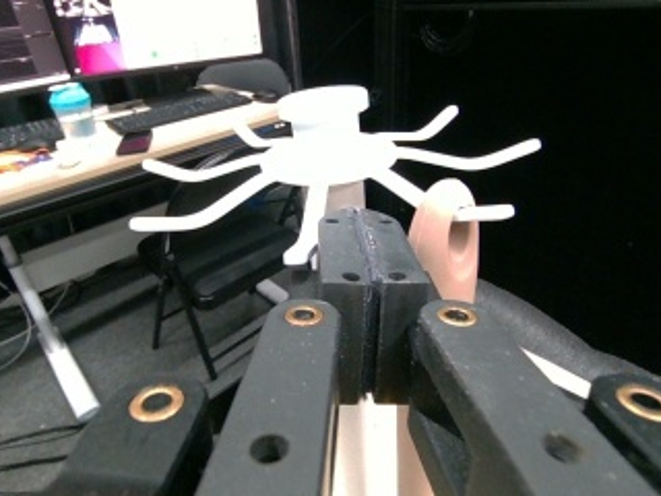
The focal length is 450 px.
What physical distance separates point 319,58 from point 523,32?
0.560 metres

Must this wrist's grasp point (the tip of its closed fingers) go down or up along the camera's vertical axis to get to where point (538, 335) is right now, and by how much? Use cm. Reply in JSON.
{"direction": "down", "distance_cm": 27.9}

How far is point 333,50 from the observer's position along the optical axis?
134.4 centimetres

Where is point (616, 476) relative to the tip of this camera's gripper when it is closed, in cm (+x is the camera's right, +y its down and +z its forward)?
(2.2, 1.6, -6.7)

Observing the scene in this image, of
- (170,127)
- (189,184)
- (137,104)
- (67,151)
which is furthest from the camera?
(137,104)

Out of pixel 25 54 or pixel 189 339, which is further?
pixel 189 339

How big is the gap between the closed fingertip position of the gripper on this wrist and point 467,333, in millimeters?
44

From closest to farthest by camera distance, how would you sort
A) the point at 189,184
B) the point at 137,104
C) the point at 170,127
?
1. the point at 189,184
2. the point at 170,127
3. the point at 137,104

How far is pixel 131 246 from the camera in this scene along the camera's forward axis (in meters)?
1.670

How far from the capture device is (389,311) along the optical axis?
0.086 m

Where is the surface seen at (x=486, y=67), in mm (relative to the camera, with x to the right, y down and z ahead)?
(430, -499, 1240)

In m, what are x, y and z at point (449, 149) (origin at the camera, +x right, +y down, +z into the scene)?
(0.380, -0.314, 1.442)

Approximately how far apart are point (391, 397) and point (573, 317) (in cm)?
151.5

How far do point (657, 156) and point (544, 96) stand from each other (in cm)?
30.0

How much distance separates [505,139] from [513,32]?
0.284 meters

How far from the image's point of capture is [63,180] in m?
1.004

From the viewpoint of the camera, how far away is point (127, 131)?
1253 millimetres

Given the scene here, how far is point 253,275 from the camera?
1.258 metres

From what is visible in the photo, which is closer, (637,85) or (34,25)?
(637,85)

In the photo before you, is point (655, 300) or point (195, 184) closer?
point (195, 184)

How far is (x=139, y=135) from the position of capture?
124.6cm

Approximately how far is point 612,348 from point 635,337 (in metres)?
0.082

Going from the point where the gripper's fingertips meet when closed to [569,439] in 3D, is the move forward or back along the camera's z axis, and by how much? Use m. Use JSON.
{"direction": "back", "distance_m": 0.062}

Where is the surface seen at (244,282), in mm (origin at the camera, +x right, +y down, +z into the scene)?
(-238, 95, 1242)

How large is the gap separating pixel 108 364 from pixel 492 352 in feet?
5.679

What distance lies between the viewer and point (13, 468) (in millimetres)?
1231

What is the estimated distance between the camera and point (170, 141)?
3.922 feet
